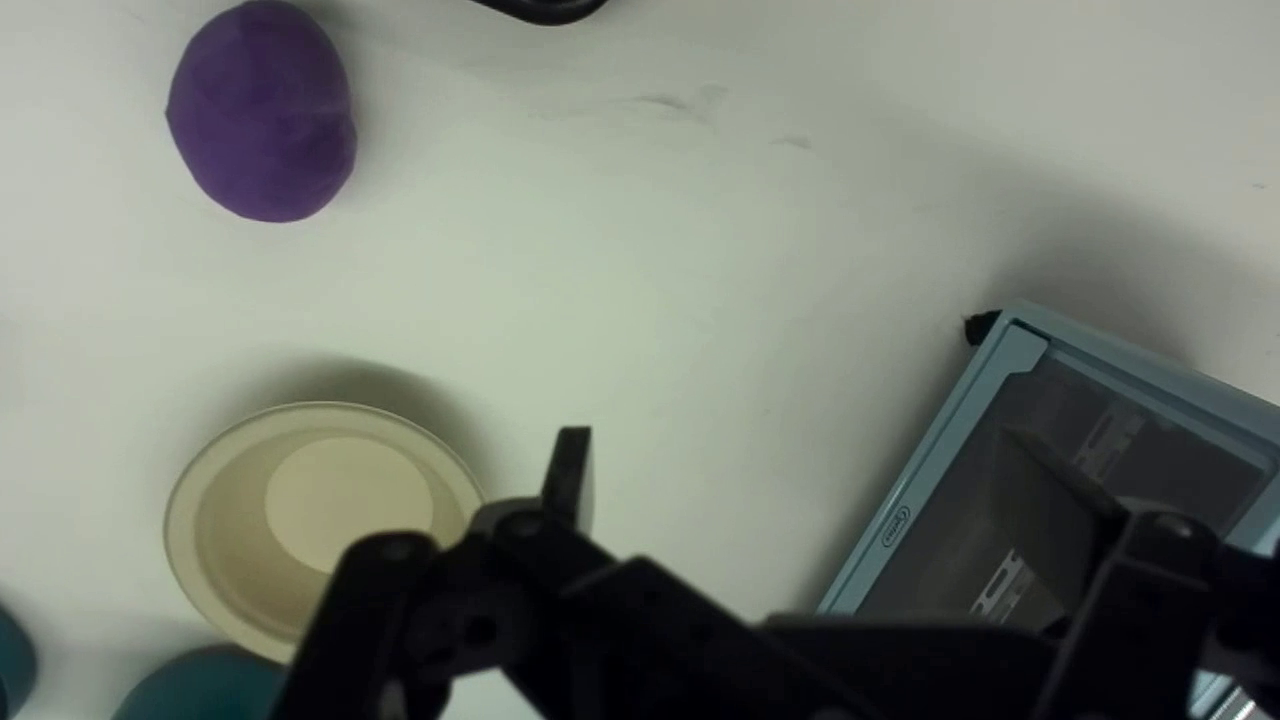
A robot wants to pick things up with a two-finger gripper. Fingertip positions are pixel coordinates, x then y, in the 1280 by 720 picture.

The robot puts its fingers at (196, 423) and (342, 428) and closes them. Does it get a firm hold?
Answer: No

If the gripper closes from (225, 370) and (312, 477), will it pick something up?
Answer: Yes

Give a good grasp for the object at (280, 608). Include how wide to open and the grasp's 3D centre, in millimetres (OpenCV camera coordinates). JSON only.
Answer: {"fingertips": [[228, 392], [300, 466]], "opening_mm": 52, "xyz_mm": [-195, 36, 379]}

